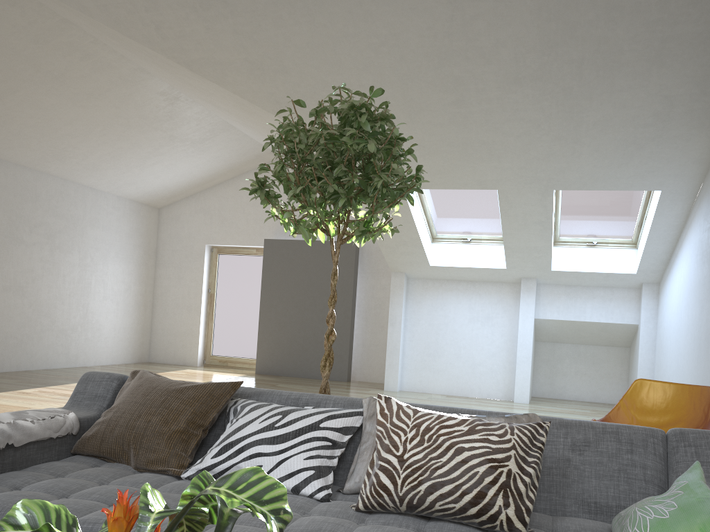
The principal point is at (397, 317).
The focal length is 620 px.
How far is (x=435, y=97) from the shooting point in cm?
546

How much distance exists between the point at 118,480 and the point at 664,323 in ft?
22.6

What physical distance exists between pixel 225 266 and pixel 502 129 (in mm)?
6671

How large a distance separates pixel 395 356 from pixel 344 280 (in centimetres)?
170

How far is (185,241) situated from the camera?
10.9m

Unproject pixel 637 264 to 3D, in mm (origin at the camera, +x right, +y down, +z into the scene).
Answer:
(3036, -659, 7786)

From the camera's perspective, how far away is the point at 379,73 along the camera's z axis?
17.4ft

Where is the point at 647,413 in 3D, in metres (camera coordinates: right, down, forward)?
(1.60, 0.62, 3.93)

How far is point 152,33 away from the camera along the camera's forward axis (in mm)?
5265

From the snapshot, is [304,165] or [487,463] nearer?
[487,463]

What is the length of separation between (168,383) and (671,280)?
642 centimetres

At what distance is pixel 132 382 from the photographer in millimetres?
2415

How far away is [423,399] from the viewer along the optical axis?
8131mm

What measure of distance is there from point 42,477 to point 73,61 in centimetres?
602

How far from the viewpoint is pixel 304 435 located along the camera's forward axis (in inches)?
80.7

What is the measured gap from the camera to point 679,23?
14.4ft

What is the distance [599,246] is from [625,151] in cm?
238

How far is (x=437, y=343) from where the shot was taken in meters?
8.89

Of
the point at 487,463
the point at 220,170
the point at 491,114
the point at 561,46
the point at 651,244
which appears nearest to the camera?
the point at 487,463

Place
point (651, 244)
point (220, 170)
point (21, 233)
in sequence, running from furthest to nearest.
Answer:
point (220, 170) → point (21, 233) → point (651, 244)

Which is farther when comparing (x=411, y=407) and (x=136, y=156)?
(x=136, y=156)

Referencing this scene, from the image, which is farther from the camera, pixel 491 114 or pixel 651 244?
pixel 651 244

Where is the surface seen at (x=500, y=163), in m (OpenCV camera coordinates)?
(1.04, -1.54, 6.19)
